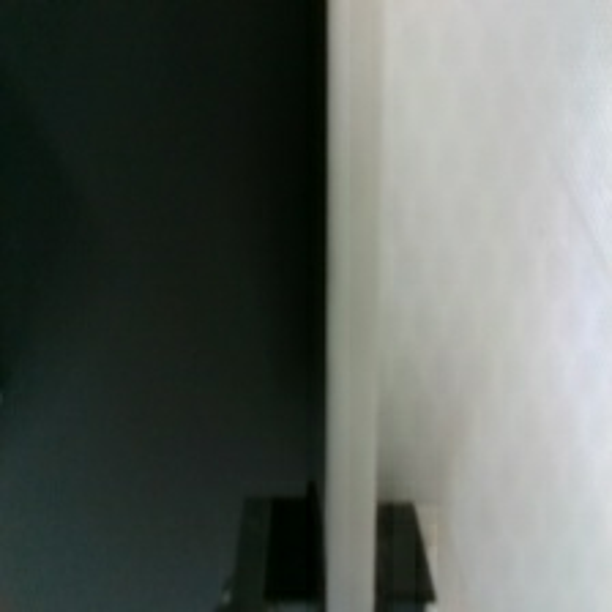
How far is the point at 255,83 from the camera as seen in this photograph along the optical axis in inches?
3.63

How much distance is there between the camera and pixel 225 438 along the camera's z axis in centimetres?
10.2

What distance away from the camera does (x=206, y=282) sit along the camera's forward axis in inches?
3.86

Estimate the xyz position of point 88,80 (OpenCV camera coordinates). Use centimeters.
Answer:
(-4.9, -2.7, 9.5)

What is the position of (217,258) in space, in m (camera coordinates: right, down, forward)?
(-0.021, -0.005, 0.097)

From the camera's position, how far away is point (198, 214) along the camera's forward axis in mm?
96

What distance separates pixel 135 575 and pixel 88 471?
1.8 centimetres

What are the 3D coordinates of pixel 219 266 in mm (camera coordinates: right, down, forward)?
(-20, -4, 97)

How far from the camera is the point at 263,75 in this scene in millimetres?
92

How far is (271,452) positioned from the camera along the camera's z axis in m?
0.102

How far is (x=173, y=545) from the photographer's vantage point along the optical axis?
0.106 m

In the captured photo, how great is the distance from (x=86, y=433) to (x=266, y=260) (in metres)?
0.051

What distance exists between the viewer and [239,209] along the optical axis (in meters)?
0.096

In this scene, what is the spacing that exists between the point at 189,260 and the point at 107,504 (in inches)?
1.62

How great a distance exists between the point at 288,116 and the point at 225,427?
0.043m

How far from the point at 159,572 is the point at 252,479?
0.028 metres

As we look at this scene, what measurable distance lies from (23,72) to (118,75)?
2.2 centimetres

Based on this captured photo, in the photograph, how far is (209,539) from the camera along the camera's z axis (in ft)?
0.346
